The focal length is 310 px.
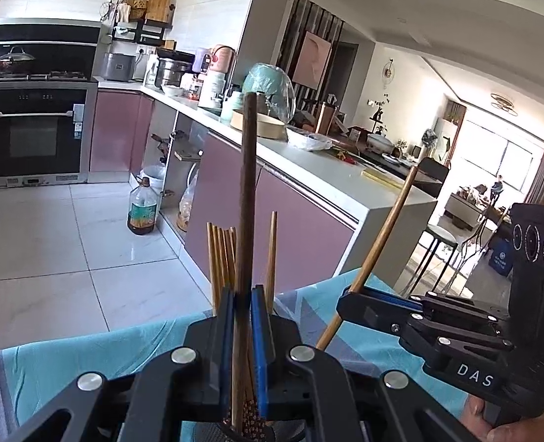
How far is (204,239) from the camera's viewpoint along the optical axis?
138.8cm

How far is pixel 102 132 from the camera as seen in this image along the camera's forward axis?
1888 millimetres

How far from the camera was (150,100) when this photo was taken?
6.059ft

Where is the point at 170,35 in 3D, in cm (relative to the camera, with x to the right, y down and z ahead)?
(-84.7, -163.3, 221.0)

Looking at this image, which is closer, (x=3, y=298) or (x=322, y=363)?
(x=322, y=363)

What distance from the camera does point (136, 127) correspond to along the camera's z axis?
2.035m

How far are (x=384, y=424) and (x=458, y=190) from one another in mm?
5356

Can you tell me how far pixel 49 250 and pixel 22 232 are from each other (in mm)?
259

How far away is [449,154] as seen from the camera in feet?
17.648

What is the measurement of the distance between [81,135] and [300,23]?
2.775 m

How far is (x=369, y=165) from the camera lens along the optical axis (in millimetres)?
1279

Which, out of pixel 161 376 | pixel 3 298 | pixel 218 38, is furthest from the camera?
pixel 218 38

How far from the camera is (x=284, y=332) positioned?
9.4 cm

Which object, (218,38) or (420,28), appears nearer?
(218,38)

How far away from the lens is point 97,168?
79.16 inches

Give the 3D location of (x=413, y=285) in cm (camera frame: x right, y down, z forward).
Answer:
(113.3, 50.8, 220.8)

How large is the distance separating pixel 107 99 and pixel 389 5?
307.2 centimetres

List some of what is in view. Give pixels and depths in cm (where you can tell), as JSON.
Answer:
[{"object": "oil bottle", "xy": [142, 215], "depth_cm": 165.2}, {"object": "dark brown chopstick", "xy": [246, 196]}]
